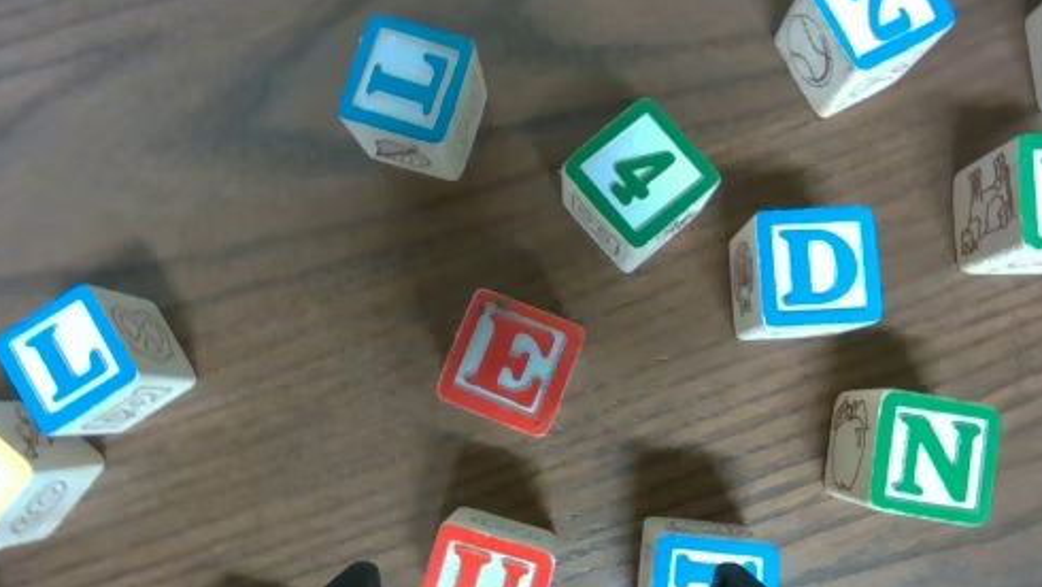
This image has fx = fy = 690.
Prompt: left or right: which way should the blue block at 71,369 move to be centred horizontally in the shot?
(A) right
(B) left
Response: A

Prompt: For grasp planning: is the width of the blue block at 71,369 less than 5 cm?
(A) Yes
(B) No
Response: A

